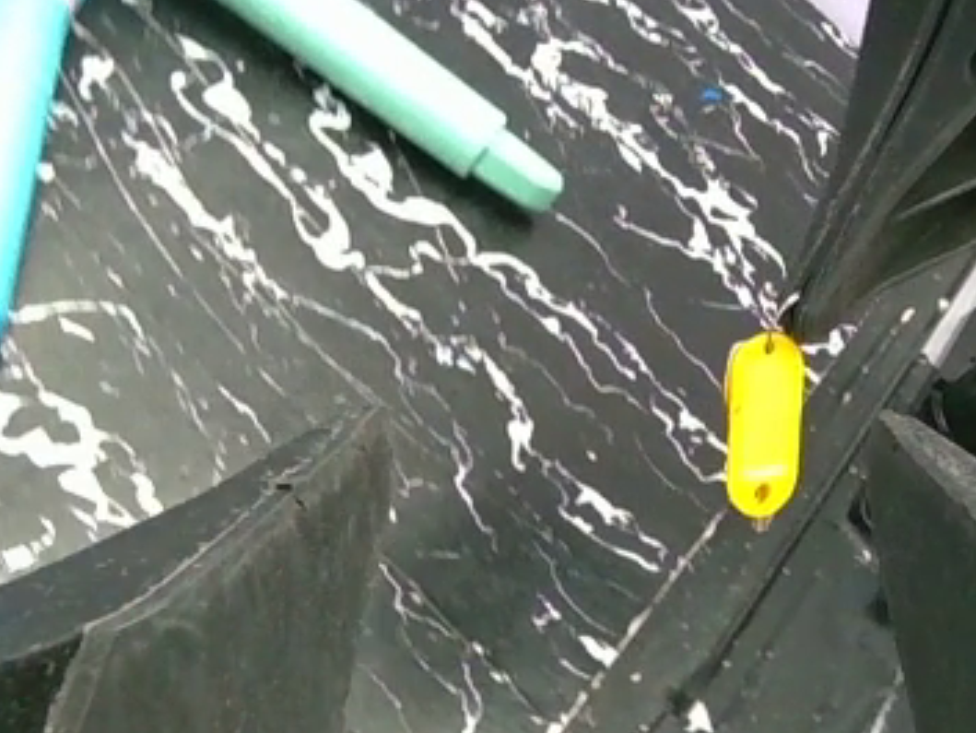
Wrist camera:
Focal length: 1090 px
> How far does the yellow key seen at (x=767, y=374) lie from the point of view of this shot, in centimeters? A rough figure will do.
28 centimetres
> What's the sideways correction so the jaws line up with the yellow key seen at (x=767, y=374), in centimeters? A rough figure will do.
right: 3 centimetres
